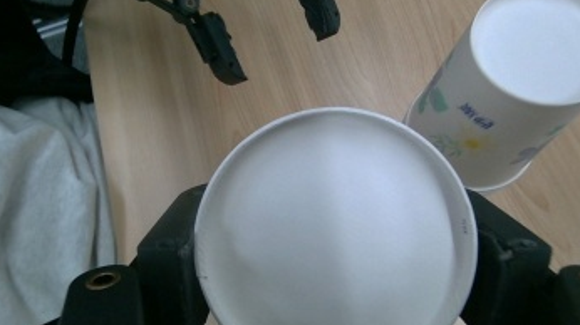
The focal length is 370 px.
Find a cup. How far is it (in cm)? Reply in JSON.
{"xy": [537, 59], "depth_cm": 13.9}
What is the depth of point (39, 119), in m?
0.334
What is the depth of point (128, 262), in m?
0.311
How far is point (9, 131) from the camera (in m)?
0.305
